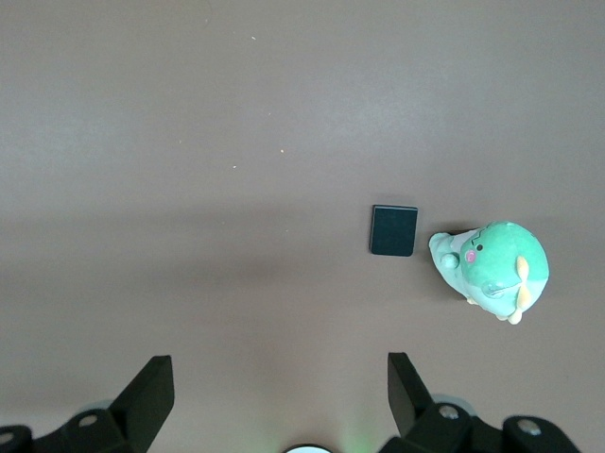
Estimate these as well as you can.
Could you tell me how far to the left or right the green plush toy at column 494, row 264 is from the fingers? Something like 0.249 m to the right.
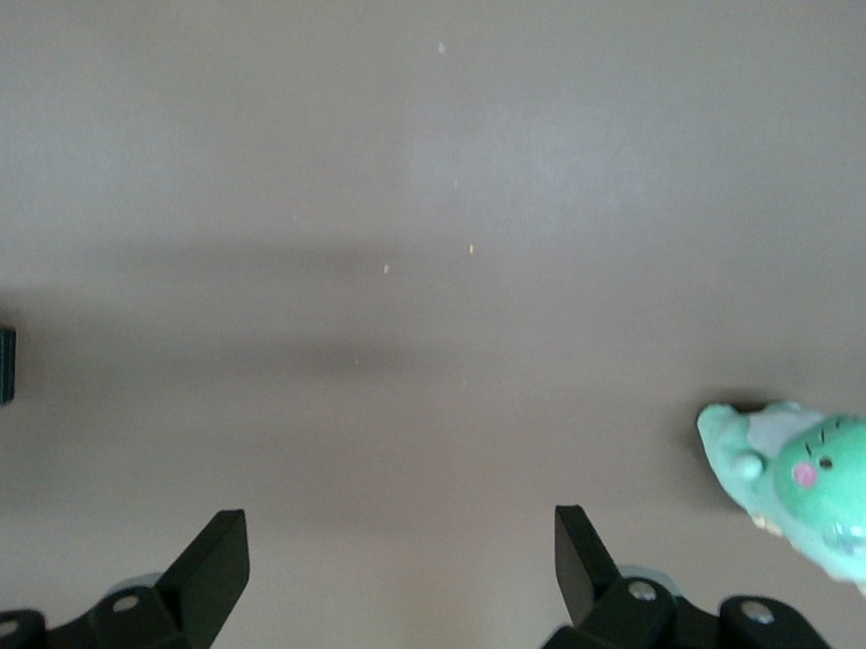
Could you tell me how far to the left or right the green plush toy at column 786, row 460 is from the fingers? Something like 0.290 m to the right.
